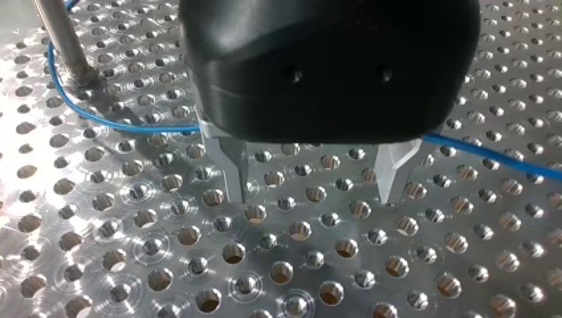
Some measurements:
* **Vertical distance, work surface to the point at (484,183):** 0.00 m
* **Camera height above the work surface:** 0.15 m
